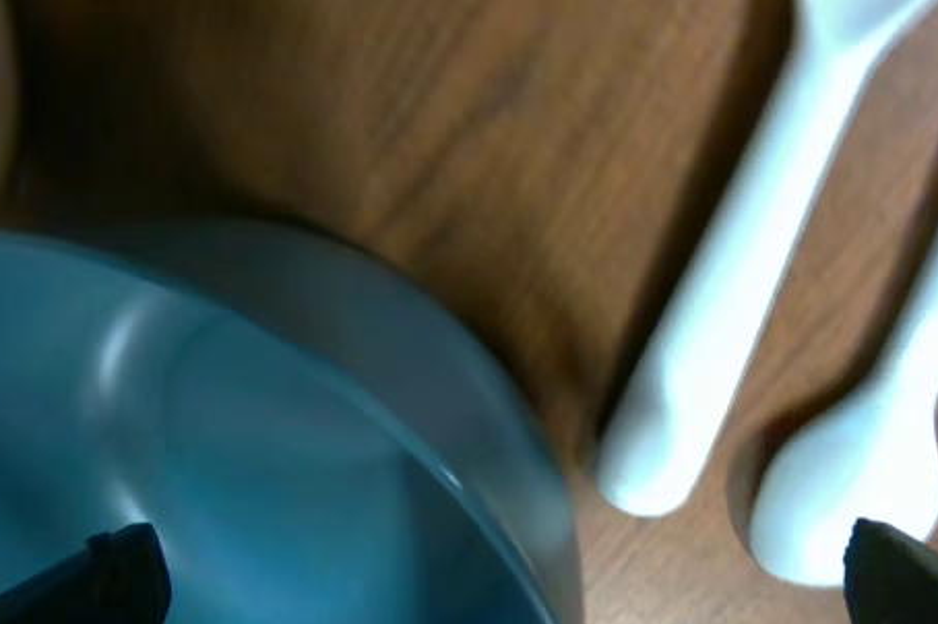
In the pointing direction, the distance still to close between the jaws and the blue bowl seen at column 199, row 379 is 8 cm.
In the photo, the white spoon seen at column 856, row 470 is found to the right of the gripper.
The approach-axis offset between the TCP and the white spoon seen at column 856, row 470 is 4 cm.
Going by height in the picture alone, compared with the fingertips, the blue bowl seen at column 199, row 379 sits higher.
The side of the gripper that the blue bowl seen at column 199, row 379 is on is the left.
